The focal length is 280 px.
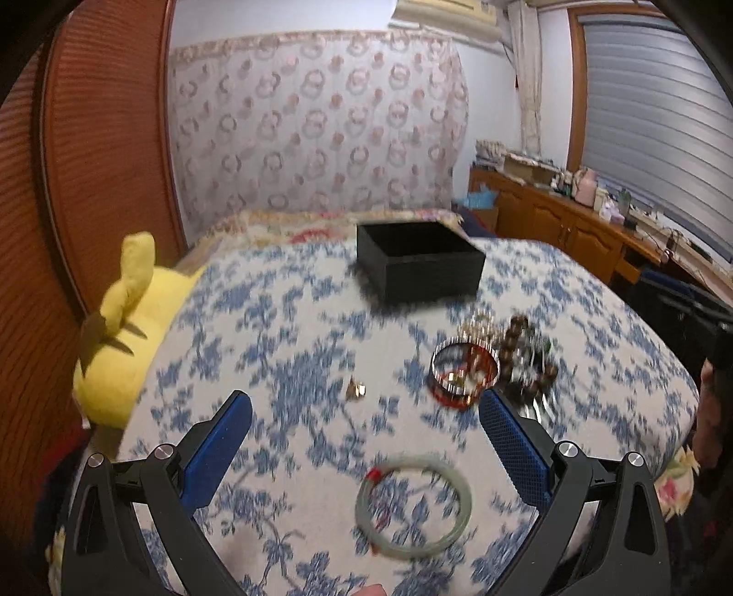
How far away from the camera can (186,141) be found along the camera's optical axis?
149.9 centimetres

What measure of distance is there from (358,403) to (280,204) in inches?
83.22

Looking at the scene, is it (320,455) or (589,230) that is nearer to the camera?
(320,455)

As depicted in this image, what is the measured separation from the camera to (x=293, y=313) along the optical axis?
303mm

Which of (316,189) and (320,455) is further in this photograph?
(316,189)

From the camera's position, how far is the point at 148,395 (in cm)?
19.5

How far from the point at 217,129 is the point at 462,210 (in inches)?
71.96

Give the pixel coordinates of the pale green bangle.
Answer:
[412,504]

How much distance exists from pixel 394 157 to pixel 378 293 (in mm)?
2023

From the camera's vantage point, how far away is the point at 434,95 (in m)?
1.667

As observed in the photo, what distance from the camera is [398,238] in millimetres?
402

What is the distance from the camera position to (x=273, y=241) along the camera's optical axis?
1171 millimetres

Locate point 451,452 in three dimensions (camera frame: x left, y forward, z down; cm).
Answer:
(-6.0, 17.5, 9.9)

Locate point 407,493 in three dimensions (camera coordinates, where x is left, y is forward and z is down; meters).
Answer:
(-0.026, 0.151, 0.116)

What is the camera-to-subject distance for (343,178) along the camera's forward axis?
1991mm

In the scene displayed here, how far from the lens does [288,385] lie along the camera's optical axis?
0.223 m

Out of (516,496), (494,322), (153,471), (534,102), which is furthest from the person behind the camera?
(534,102)

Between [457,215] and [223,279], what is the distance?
1.424m
